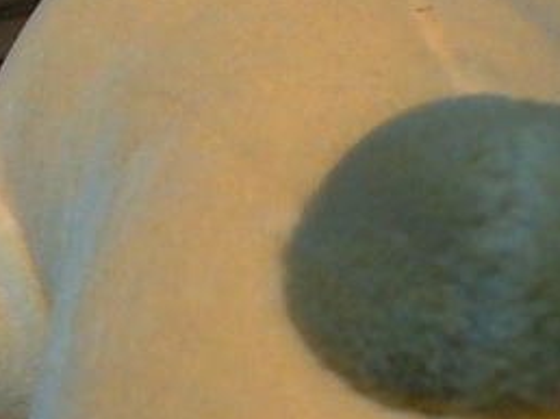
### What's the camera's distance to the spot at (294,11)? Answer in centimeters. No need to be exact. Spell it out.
eight centimetres

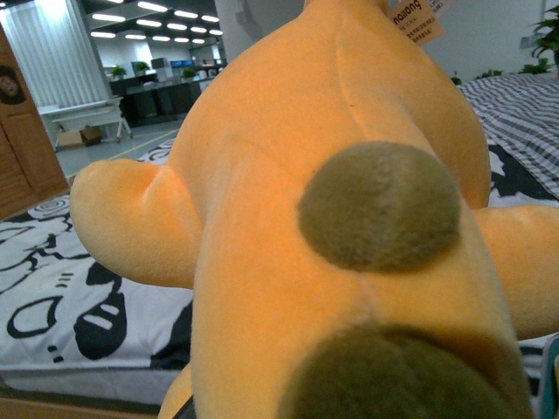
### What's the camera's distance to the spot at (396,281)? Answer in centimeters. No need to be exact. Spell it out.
eight centimetres

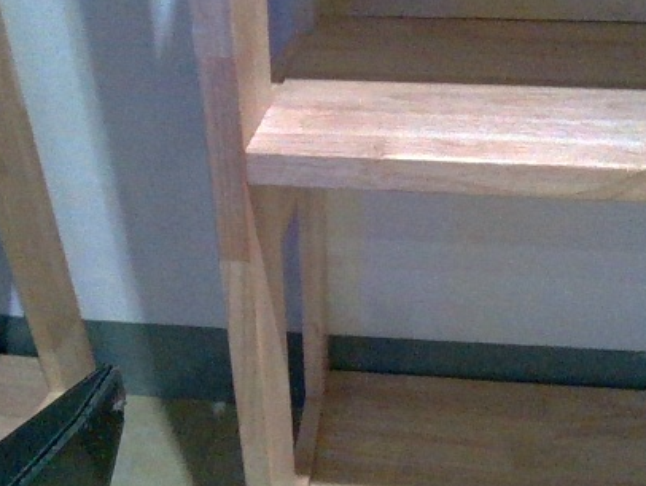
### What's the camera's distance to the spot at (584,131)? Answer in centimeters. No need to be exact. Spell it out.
thirty centimetres

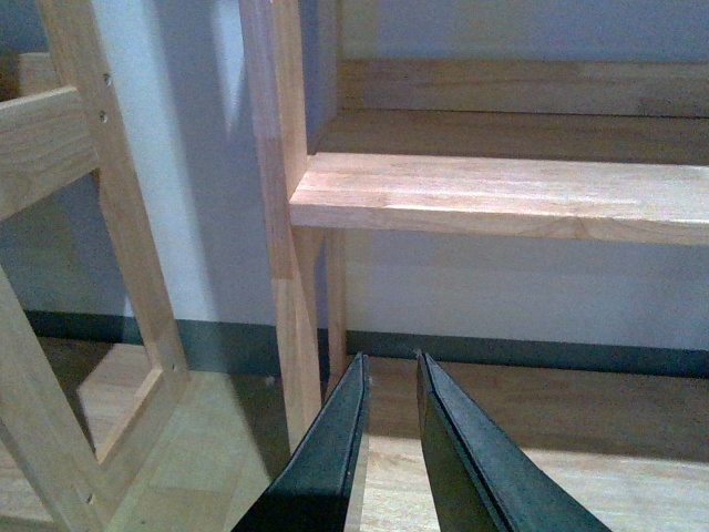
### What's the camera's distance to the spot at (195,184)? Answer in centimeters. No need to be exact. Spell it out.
sixty-one centimetres

